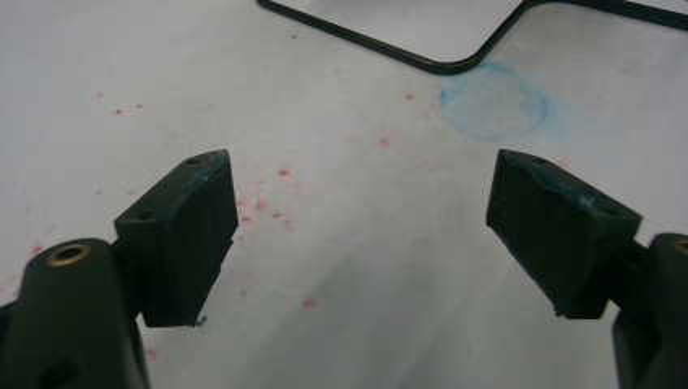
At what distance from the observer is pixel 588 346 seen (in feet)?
0.342

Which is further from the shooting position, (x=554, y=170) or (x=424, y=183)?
(x=424, y=183)

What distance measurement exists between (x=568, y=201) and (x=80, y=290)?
0.316 ft

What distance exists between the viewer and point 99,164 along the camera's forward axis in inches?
6.82

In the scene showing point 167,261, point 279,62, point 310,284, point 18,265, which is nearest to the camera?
point 167,261

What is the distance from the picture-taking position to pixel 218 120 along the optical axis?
17.7 cm

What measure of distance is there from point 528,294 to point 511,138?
6.5 centimetres

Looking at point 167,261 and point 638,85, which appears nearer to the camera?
point 167,261

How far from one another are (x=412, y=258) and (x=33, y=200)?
17.9 cm

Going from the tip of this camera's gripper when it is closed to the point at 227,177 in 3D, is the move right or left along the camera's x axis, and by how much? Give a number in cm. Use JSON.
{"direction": "left", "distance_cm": 3.8}

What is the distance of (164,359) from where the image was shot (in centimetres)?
12.0

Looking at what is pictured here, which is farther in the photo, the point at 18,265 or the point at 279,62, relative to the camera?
the point at 279,62

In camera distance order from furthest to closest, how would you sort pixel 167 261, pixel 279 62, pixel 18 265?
pixel 279 62 → pixel 18 265 → pixel 167 261

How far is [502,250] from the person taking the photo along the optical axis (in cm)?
12.3

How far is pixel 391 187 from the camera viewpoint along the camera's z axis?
142 mm

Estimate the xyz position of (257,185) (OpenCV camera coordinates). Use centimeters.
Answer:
(-3.8, -0.4, 15.3)

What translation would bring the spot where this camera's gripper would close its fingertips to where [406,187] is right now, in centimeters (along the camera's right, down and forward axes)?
(2.0, 0.2, 3.4)

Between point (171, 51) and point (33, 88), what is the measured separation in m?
0.089

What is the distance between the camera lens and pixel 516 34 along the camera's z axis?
17.7 cm

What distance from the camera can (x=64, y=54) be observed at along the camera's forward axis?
9.13 inches

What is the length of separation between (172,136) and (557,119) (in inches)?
7.02

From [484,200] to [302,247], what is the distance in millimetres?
71

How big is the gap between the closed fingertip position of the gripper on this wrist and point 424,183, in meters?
0.043

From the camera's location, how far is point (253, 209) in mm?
146

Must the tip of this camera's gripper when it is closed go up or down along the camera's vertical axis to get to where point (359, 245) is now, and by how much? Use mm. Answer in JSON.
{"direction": "down", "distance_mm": 24}

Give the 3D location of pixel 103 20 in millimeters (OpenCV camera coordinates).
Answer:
(-172, -124, 248)

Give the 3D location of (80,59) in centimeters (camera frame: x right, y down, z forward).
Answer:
(-17.1, -8.8, 22.7)
